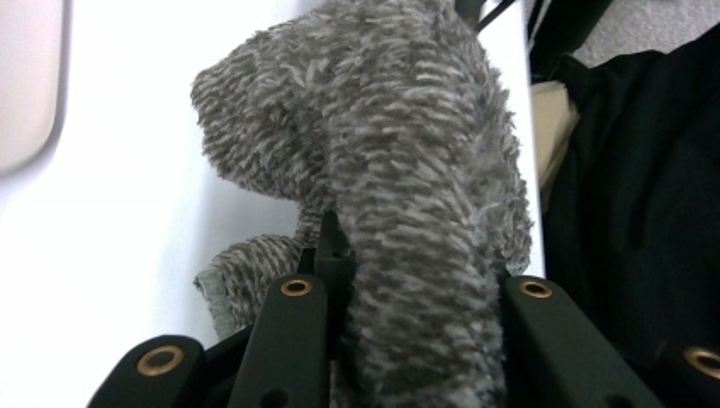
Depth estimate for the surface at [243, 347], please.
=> Looking through the camera, the surface at [243, 347] is about 73 millimeters away.
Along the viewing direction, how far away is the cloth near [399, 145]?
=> The cloth near [399, 145] is at a depth of 76 millimeters.
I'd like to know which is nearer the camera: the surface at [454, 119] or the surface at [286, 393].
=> Of the surface at [454, 119] and the surface at [286, 393], the shallower in depth is the surface at [286, 393].
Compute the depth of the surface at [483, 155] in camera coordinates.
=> From where the picture was taken, the surface at [483, 155] is about 78 millimeters away.
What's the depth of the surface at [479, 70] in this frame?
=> Relative to the camera, the surface at [479, 70] sits at a depth of 82 millimeters.
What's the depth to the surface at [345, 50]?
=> The surface at [345, 50] appears at a camera distance of 86 millimeters.
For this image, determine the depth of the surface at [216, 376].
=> The distance between the lens and the surface at [216, 376] is 69 millimeters.
